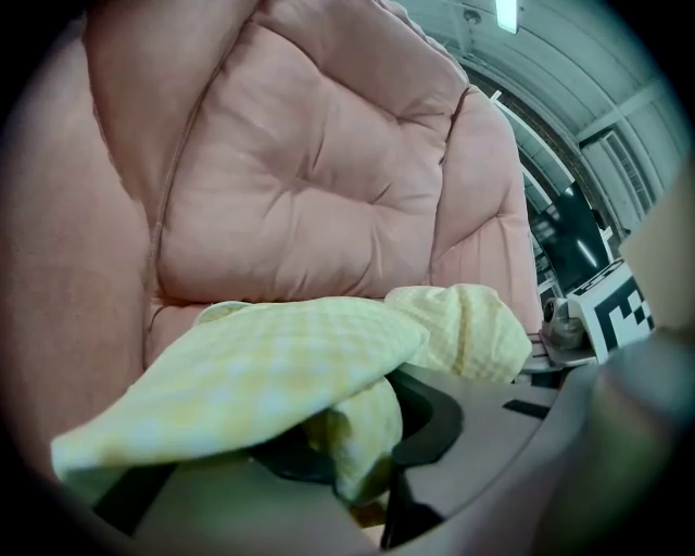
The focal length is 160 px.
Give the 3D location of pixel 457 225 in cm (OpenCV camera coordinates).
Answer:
(18.3, -8.8, 23.9)

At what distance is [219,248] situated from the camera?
11.0cm

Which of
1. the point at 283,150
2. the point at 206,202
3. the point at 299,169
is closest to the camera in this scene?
the point at 206,202

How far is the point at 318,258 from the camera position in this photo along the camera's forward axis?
0.17 metres

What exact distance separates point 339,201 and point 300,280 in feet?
0.34

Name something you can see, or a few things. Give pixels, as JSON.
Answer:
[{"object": "yellow cloth", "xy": [250, 376]}]

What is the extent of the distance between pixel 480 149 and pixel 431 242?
0.20 meters

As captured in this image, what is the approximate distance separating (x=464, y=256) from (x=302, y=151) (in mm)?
275

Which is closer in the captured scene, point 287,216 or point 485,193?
point 287,216

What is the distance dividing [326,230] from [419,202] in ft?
0.48

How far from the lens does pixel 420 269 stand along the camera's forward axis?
0.812ft

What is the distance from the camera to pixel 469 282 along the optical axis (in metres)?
0.22

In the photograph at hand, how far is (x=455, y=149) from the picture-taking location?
212mm

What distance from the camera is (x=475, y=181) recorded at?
210 millimetres

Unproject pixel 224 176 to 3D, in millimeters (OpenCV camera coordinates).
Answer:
(-96, -79, 97)

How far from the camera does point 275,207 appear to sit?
13.7 centimetres

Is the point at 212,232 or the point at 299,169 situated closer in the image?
the point at 212,232

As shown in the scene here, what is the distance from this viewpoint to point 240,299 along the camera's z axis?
139mm
